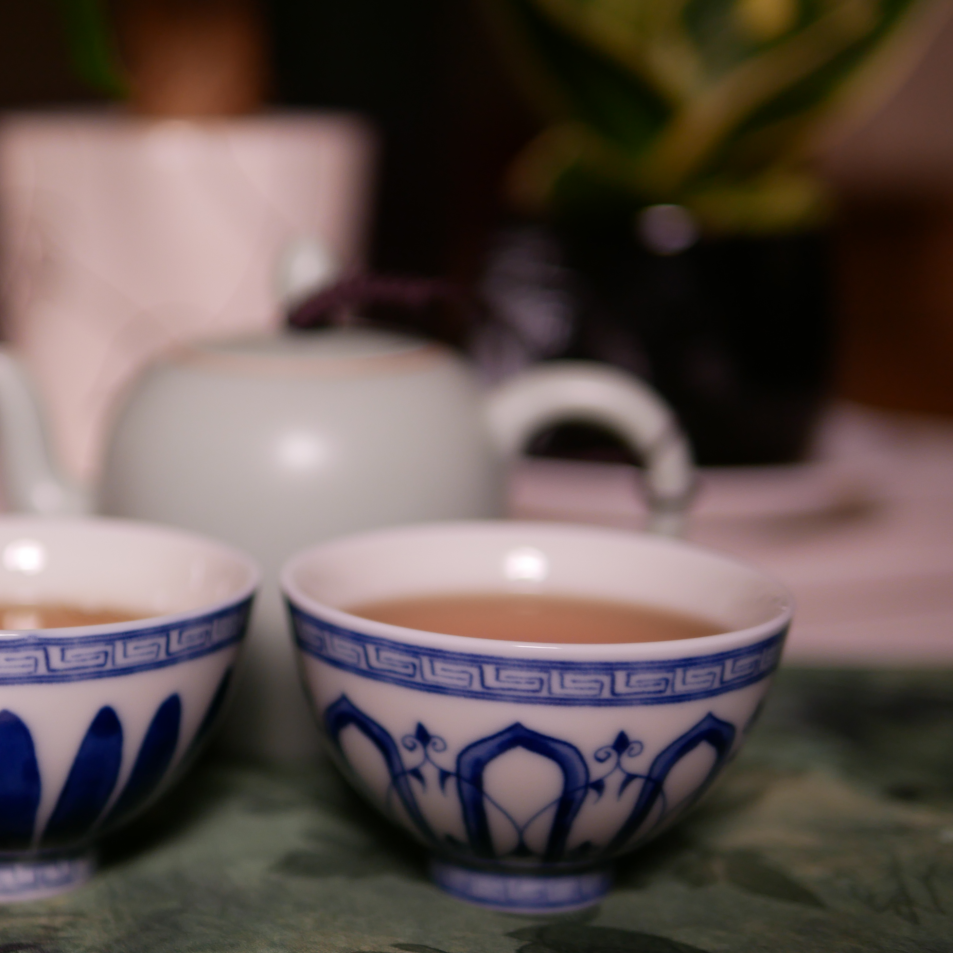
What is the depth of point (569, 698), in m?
0.314
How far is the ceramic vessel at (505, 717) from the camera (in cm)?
33.8
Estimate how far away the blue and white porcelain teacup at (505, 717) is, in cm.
33.8
